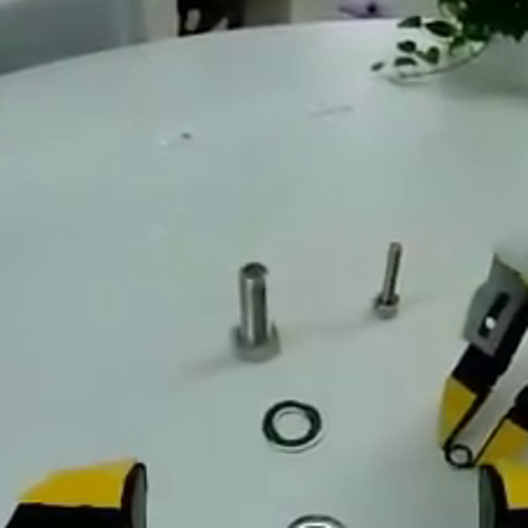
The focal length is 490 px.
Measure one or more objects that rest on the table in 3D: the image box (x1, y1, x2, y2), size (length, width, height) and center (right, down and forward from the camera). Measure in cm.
- metal bolt: [233, 263, 279, 363]; [2.8, 1.5, 6.6]; [-0.5, 3.4, 31.5] cm

